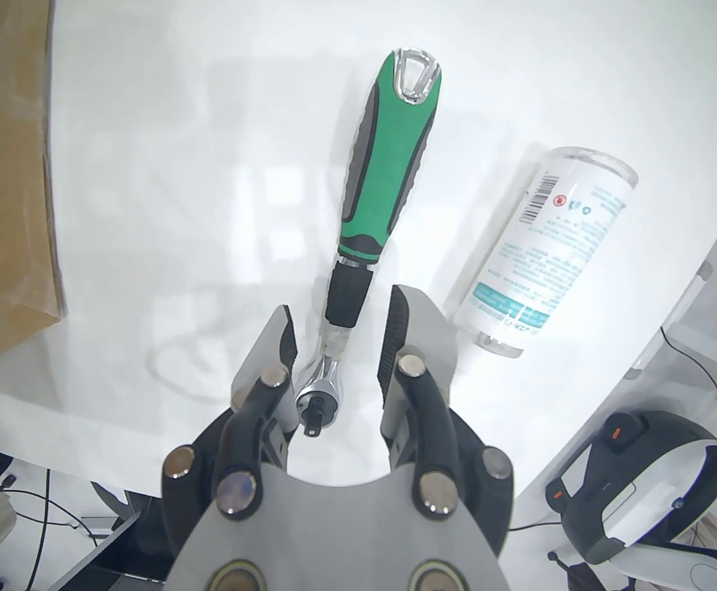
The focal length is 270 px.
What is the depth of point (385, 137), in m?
0.106
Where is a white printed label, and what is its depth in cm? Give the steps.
Location: (551, 247)
Endpoints: (484, 349), (602, 152)
Span in pixels = √((602 − 484)² + (349 − 152)²) = 230 px
Real span ≈ 9.9 cm
Distance from the camera = focal length × real span / span in pixels = 270 × 9.9 / 230 = 11.6 cm
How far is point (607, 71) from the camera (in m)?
0.117
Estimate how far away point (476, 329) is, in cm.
13.7
